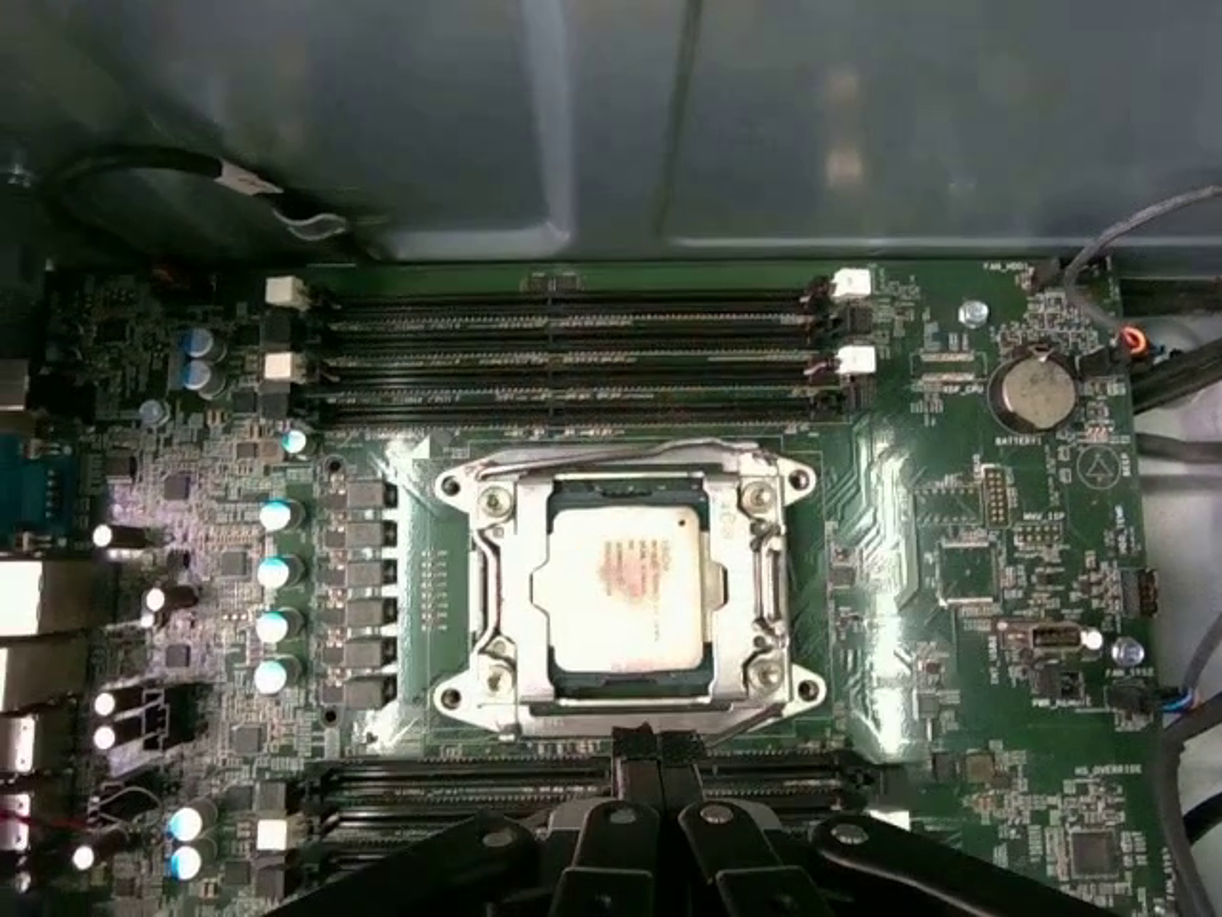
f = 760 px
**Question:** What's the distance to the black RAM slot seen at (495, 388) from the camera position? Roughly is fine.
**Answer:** roughly 21 cm

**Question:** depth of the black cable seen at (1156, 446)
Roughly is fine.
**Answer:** roughly 22 cm

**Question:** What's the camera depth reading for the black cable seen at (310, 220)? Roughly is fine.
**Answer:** roughly 19 cm

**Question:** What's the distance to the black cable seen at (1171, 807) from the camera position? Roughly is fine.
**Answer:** roughly 19 cm

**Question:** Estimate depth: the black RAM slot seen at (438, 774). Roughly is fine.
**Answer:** roughly 19 cm

